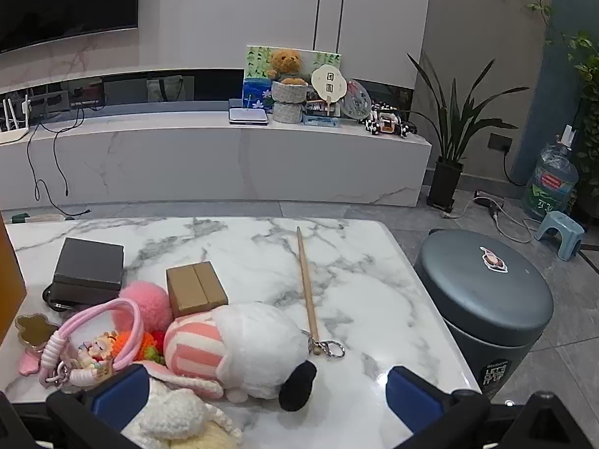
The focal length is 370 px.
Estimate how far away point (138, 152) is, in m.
1.262
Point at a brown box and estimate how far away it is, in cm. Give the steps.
Pixel: (194, 285)
Endpoints: (168, 293), (219, 282)
Size in pixels = sqrt((219 - 168)**2 + (293 - 282)**2) = 52 px
Physical size ~ 4.6 cm
Depth = focal length * physical size / size in pixels = 370 * 4.6 / 52 = 32.7 cm
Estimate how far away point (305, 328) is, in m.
0.369
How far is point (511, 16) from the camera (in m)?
1.155
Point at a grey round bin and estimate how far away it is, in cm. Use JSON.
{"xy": [494, 303], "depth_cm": 43.1}
